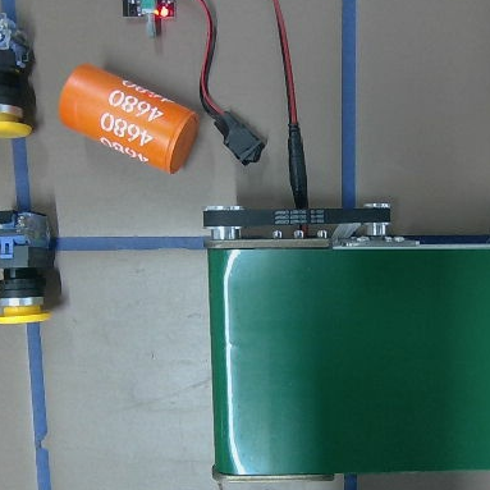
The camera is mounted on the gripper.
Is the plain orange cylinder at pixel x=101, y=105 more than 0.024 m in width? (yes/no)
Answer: Yes
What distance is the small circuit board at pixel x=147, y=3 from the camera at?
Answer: 0.408 m
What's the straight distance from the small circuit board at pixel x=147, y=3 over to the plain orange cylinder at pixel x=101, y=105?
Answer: 0.085 m
